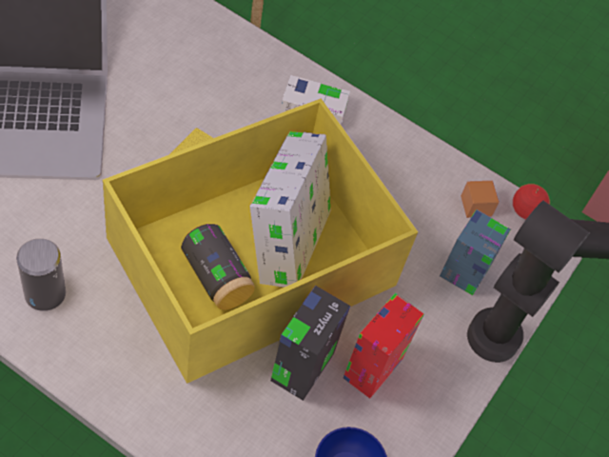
Input: From where this photo was taken, how far away is the point at (199, 372) in feet? Round it.
Output: 5
Input: what is distance of the cube near (480, 197) to the camera
[feet] Round it.
Output: 6
Input: distance camera the box near (291, 208)
[feet] Round it.
Output: 5
Input: Tell me the distance from the camera to the point at (327, 157). [feet] Round it.
Output: 6
Input: From where this photo was taken, how far away is the jar near (217, 266) in feet? Round it.
Output: 5
Input: What's the z-distance of the point at (237, 393) from the camera in feet? Round it.
Output: 5
Input: Does the point at (505, 259) fall at a range of less than 10 feet from the camera? Reply YES or NO.
Output: YES
